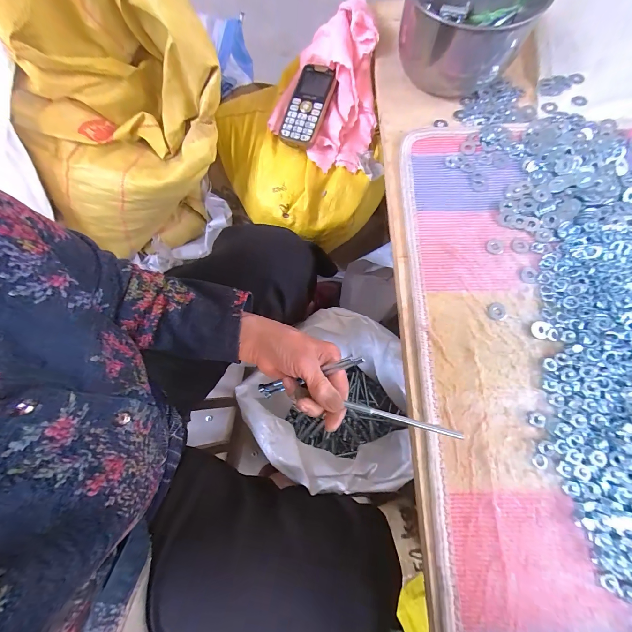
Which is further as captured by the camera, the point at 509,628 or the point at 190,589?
the point at 190,589

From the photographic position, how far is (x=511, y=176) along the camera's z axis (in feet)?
1.20

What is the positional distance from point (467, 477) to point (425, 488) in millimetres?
41

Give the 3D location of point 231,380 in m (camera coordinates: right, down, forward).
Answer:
(-0.234, 0.179, 0.807)

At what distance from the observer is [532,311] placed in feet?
1.04

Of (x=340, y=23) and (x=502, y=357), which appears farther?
(x=340, y=23)

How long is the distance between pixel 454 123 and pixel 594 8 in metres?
0.34

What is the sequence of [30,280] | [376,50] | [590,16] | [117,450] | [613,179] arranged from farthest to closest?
1. [590,16]
2. [376,50]
3. [613,179]
4. [117,450]
5. [30,280]

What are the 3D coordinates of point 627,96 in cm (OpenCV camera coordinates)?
(43.2, -30.4, 40.3)

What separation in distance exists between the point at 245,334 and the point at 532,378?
1.003 feet

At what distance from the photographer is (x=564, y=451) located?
275 mm

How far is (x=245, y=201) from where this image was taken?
1.692ft

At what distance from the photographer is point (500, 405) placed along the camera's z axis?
29.3 centimetres

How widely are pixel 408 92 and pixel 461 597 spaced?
0.57 m

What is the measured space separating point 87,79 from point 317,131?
306 mm

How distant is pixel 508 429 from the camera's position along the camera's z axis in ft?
0.94

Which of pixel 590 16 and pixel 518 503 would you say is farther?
pixel 590 16

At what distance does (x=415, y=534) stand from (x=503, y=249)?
57.0cm

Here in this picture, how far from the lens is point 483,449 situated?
0.28 m

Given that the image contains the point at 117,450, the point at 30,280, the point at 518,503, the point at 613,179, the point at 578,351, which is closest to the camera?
the point at 30,280

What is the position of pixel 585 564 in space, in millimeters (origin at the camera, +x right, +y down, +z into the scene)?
(239, 220, 257)

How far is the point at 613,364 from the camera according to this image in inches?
11.29

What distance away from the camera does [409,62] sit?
16.54 inches
